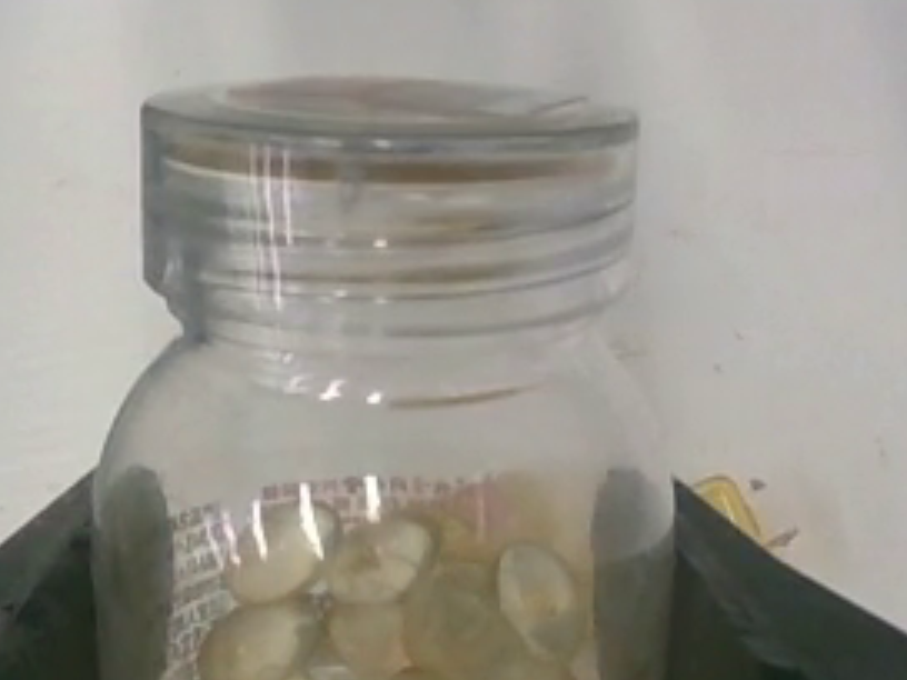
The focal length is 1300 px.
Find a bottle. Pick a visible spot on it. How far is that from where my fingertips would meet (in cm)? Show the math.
Where the fingertips would meet: at (386, 486), depth ≈ 14.9 cm
Bottle: at (388, 508), depth ≈ 9.2 cm
Forward = object depth - fingertip depth = 9.2 - 14.9 = -5.7 cm
Right of the fingertips ≈ 0.1 cm
Down from the fingertips ≈ -0.5 cm
Straight-line distance = √(forward² + right² + down²) = √((-5.7)² + 0.1² + (-0.5)²) = 5.7 cm
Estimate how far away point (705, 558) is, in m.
0.110
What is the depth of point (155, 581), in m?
0.100
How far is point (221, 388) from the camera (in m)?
0.095
